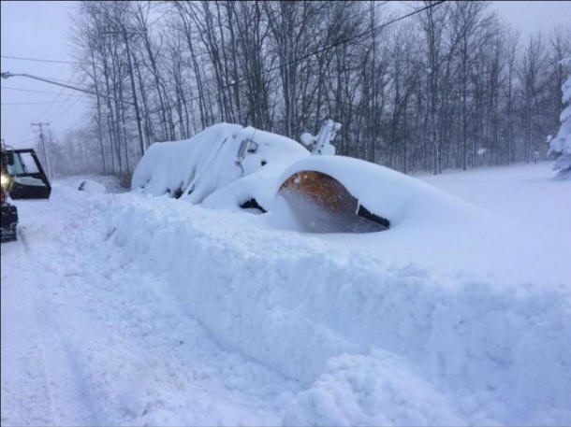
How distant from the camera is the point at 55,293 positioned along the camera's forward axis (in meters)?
4.29

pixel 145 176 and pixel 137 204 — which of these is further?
pixel 145 176

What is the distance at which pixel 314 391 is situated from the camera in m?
2.80

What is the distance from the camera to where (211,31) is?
25.1m

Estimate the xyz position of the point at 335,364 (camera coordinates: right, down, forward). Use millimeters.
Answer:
(385, 1165, 3168)

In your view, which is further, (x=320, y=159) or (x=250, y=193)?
(x=250, y=193)

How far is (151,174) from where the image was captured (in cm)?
1609

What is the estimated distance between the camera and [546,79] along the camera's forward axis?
998cm

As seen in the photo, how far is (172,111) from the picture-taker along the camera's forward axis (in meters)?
36.7

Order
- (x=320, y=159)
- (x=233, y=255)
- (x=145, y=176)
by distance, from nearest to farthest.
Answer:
1. (x=233, y=255)
2. (x=320, y=159)
3. (x=145, y=176)

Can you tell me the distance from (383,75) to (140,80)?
57.7 feet

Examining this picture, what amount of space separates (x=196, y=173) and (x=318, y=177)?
6.67 m

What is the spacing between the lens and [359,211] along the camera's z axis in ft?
21.4

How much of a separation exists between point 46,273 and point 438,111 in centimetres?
3311

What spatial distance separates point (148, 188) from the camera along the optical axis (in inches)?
594

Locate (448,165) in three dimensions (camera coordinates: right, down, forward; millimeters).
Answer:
(14630, -4276, 36938)

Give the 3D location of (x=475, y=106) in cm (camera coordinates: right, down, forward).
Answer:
(1487, -844, 3234)

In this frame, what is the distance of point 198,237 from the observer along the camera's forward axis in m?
6.15

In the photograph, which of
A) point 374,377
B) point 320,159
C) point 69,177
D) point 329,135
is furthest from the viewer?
point 69,177

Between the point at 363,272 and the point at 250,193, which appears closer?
the point at 363,272

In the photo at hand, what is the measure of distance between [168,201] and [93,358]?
259 inches

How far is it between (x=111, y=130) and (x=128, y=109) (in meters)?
3.61

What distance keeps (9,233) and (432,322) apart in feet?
10.1
